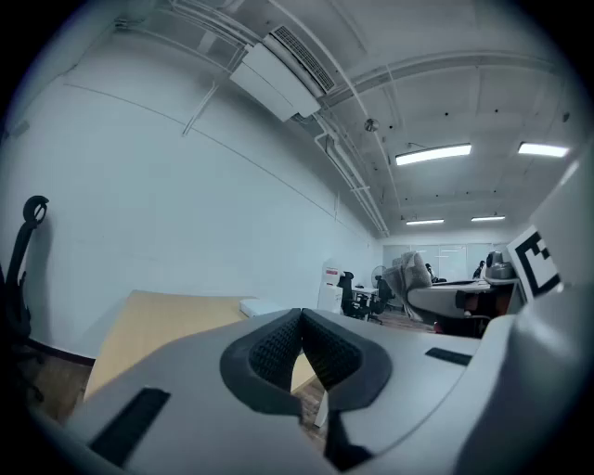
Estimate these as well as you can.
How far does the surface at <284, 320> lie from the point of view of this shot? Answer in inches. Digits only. 3.4
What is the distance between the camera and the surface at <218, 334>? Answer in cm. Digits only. 6.2
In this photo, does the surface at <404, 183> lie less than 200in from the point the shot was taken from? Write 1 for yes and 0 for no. 1
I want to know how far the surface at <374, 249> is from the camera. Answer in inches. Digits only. 198.5
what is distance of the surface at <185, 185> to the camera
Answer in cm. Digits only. 93.9
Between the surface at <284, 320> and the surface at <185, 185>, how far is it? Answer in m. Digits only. 1.366
